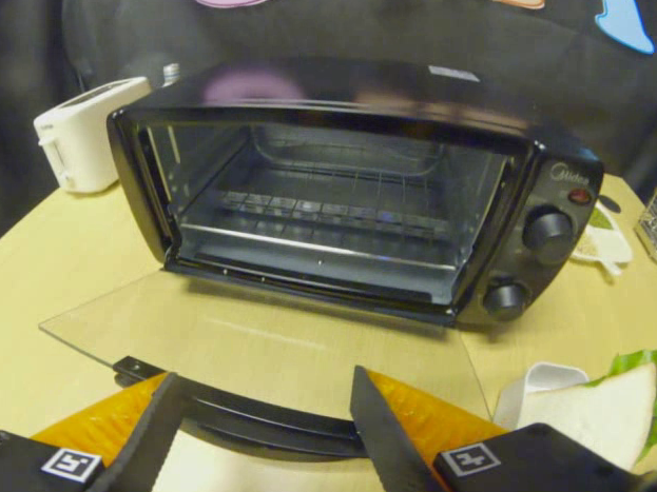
the surface at 468,243 observed depth (cm) = 25
range to the surface at 407,133 (cm) = 18
farther object (the surface at 267,79 | the surface at 10,192) = surface at 10,192
the surface at 244,35 minus the surface at 141,115 depth (cm) = 37
